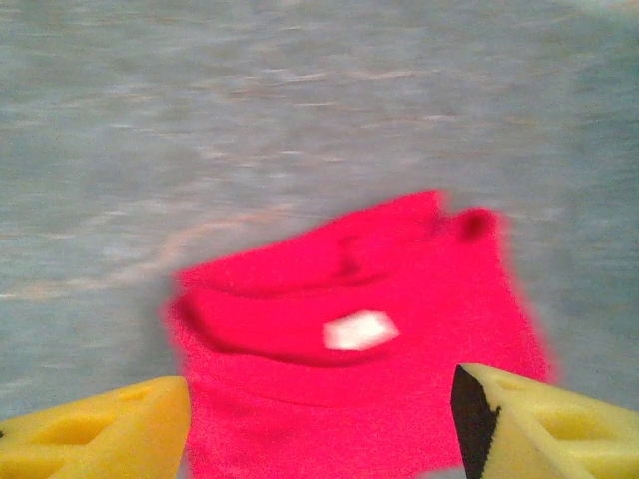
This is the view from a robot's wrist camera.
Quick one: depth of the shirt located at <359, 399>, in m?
Maybe 0.236 meters.
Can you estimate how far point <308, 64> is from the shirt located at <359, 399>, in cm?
Approximately 23.1 centimeters.
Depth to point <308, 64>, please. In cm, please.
It's 28.4 centimeters away.
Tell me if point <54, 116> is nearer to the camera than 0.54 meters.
yes
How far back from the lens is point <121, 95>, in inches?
The camera is 9.5 inches from point <121, 95>.
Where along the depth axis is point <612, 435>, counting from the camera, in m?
0.061 meters from the camera.
